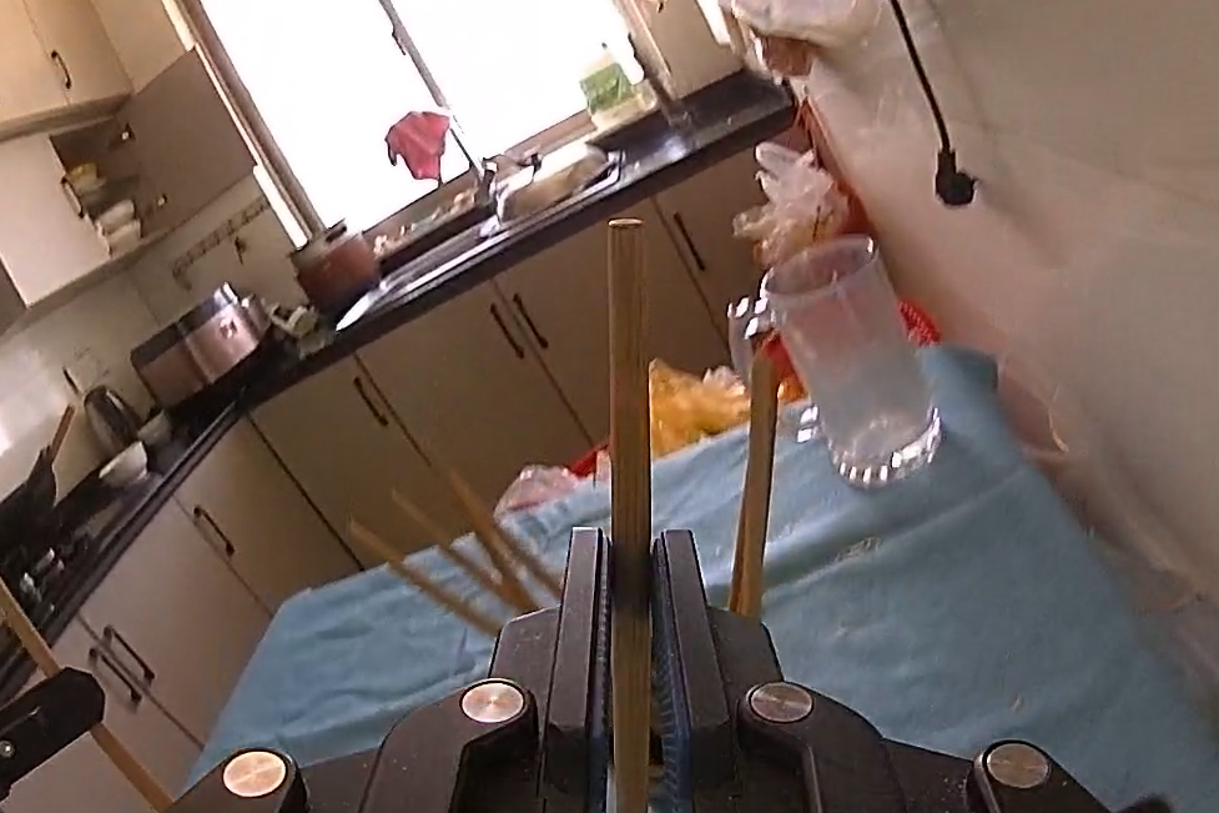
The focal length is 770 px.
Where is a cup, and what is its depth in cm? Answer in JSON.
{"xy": [829, 296], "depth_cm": 44.9}
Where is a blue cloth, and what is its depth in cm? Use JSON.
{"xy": [953, 607], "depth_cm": 36.9}
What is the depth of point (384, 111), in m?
2.050
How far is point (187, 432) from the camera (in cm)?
159.6
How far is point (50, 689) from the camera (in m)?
0.154
